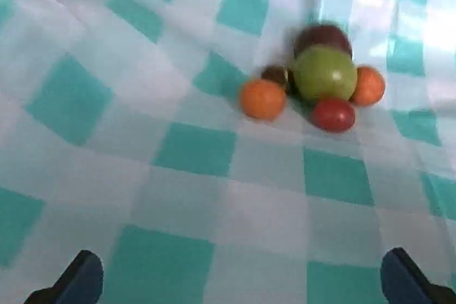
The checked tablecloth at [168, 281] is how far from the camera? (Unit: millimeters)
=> 172 mm
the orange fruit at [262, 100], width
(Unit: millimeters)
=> 42 mm
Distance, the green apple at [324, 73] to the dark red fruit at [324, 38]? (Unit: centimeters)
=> 6.3 cm
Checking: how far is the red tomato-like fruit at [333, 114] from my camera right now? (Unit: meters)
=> 0.292 m
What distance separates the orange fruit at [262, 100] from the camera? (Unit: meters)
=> 0.283 m
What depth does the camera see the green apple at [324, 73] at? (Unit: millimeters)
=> 301 mm
